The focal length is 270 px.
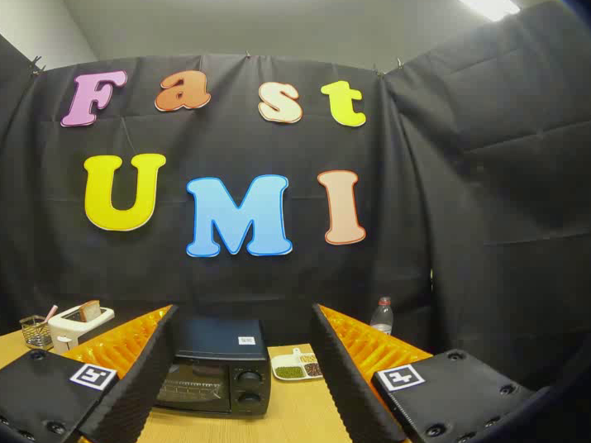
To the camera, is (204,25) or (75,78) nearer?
(75,78)

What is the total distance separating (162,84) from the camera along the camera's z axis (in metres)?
0.920

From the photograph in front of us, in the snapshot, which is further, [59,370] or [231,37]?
[231,37]

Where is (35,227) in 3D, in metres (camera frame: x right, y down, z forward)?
(-0.944, 0.049, 0.652)

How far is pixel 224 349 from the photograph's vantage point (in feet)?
1.294

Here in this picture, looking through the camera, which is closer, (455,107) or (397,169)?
(455,107)

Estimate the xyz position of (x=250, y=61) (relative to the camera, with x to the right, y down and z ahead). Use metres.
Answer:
(-0.181, -0.864, 1.057)

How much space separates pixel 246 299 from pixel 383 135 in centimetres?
94.1

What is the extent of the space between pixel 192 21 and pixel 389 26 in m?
1.837

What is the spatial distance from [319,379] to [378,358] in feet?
1.896

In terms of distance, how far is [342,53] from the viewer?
82.69 inches

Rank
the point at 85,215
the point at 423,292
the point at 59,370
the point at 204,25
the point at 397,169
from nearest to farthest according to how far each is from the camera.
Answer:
1. the point at 59,370
2. the point at 85,215
3. the point at 423,292
4. the point at 397,169
5. the point at 204,25

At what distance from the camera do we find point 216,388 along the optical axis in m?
0.355

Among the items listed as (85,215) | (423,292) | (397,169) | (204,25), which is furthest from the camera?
(204,25)

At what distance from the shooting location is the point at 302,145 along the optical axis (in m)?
1.005

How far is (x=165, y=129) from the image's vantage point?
2.898ft

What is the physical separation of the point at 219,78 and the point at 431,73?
3.098ft

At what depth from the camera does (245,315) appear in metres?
0.824

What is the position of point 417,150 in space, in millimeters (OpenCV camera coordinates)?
(505, -316, 985)

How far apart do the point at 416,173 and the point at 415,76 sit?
21.38 inches

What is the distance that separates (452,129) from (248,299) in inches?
39.46

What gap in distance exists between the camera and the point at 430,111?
928 mm

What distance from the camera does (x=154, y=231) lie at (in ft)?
2.615
